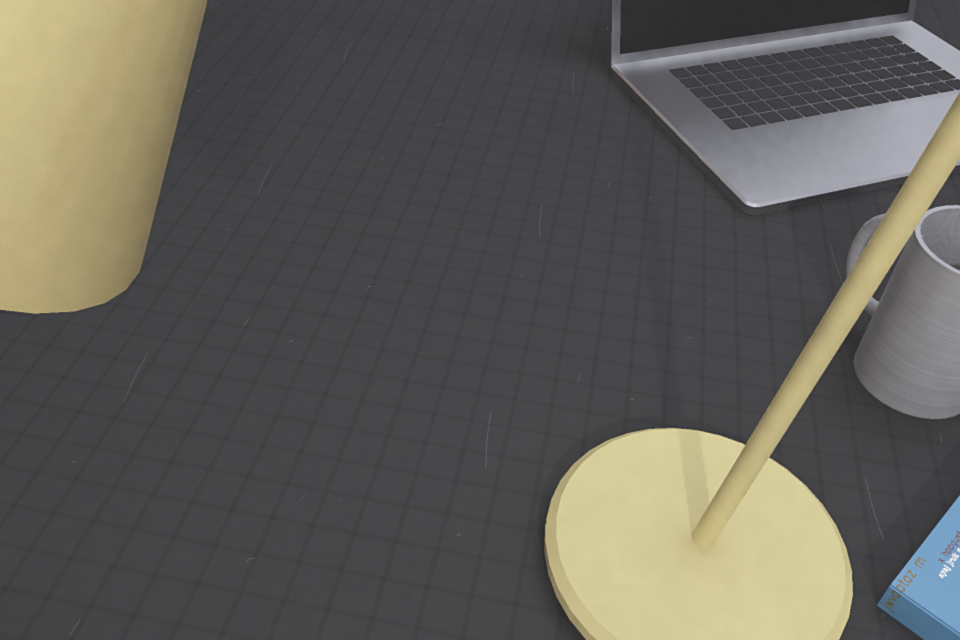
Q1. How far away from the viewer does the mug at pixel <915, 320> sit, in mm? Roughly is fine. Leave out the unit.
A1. 528

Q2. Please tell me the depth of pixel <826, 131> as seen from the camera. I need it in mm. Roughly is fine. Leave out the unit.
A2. 787

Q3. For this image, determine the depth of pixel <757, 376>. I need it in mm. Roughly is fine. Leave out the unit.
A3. 583

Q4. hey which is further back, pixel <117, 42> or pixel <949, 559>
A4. pixel <949, 559>

